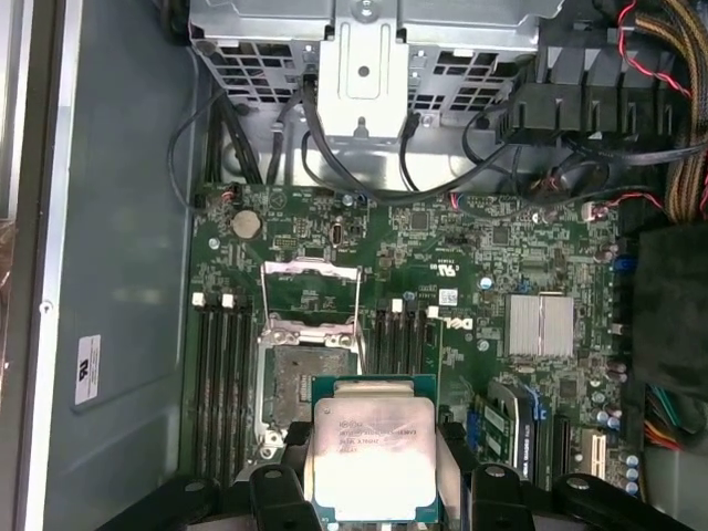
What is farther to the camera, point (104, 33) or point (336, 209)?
point (336, 209)

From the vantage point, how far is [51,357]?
164 millimetres

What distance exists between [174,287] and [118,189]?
0.314 ft

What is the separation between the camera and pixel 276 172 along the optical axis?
0.331 metres

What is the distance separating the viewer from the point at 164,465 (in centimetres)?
29.9

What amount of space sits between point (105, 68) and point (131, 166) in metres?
0.049

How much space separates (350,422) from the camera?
0.155m

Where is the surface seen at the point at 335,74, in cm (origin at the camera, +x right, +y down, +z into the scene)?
(-0.8, -10.5, 23.6)

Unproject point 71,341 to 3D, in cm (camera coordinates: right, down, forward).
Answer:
(-12.3, 3.1, 19.1)

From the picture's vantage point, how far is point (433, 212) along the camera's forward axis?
31.4 cm

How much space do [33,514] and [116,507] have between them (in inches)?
3.39

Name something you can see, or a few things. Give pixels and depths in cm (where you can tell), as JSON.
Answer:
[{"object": "cpu cover", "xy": [312, 269]}, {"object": "silver heatsink", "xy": [539, 325], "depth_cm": 30.0}]

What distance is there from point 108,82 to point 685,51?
11.27 inches

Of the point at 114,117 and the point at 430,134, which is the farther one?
the point at 430,134

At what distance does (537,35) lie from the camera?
237 mm

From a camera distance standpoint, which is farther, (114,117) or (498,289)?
(498,289)

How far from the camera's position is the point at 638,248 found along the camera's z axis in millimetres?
286

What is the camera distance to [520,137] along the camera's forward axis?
0.257 metres
